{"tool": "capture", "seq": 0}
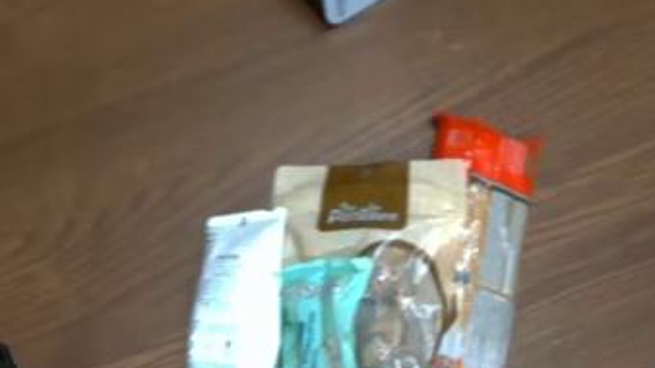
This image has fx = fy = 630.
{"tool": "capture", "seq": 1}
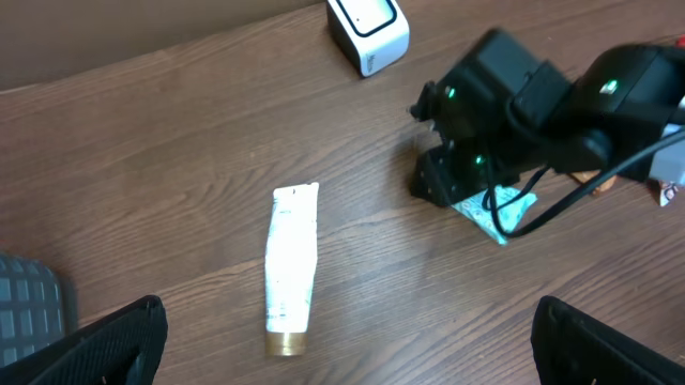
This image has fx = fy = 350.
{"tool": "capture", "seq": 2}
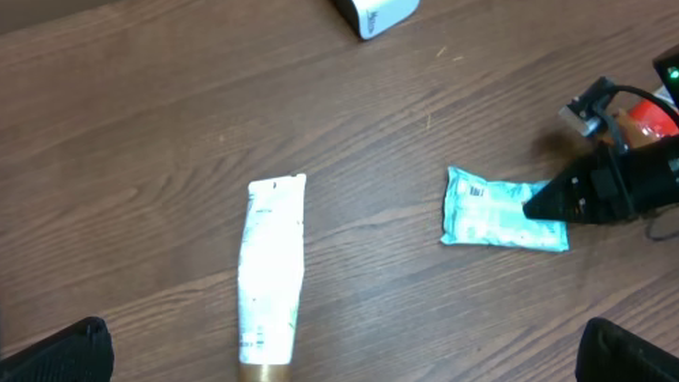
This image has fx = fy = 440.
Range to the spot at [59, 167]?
roughly 50.7 centimetres
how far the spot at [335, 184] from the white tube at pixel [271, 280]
roughly 13.1 centimetres
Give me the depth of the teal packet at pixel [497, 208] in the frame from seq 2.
roughly 48.3 centimetres
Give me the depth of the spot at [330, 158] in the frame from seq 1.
roughly 51.4 centimetres
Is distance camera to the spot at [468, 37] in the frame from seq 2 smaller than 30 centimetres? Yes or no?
no
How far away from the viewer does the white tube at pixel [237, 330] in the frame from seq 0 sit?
roughly 46.2 centimetres
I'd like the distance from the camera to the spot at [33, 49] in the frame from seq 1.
roughly 52.2 centimetres
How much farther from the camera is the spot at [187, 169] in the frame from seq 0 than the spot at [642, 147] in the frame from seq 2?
15.4 centimetres
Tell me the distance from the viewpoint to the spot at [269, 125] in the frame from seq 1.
roughly 53.0 centimetres
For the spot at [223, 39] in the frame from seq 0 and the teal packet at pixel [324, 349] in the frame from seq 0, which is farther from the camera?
the spot at [223, 39] in the frame from seq 0
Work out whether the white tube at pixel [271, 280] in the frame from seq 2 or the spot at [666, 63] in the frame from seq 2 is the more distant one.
the white tube at pixel [271, 280] in the frame from seq 2
